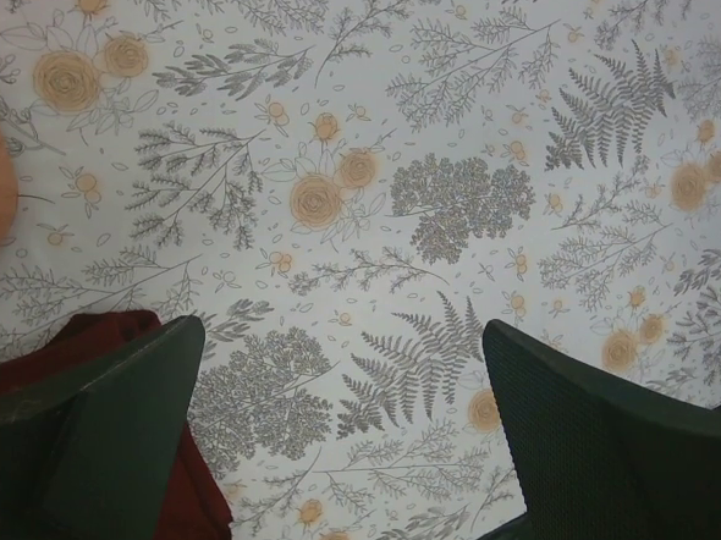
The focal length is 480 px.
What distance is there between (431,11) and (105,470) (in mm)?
384

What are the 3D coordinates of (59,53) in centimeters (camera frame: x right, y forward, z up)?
(-19.5, 29.9, 14.0)

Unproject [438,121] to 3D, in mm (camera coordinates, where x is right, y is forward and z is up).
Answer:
(61, 383, 118)

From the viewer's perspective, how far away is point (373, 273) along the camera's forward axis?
0.38 metres

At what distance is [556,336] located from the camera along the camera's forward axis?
0.44 m

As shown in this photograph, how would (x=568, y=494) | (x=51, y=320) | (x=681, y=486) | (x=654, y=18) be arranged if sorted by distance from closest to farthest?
(x=681, y=486)
(x=568, y=494)
(x=51, y=320)
(x=654, y=18)

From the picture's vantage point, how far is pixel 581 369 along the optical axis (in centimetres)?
10.2

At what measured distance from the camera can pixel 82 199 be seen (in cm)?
31.3

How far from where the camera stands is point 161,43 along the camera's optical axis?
0.32m

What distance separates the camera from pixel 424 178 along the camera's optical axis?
15.14 inches

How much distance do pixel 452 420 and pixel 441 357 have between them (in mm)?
59

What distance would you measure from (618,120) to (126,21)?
409 millimetres

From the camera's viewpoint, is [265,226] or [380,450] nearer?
[265,226]

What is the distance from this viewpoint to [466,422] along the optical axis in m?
0.42

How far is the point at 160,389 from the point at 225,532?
291mm

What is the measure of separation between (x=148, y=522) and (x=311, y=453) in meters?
0.28

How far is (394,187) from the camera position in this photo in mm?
377

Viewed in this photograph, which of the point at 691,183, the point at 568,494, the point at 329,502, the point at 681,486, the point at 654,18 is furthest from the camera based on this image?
the point at 691,183

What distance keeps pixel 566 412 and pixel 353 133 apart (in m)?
0.30

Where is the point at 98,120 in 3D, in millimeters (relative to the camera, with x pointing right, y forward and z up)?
(-175, 310, 100)

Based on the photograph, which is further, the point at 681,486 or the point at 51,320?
the point at 51,320

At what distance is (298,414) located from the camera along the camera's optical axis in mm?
374

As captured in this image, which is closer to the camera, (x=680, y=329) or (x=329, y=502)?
(x=329, y=502)
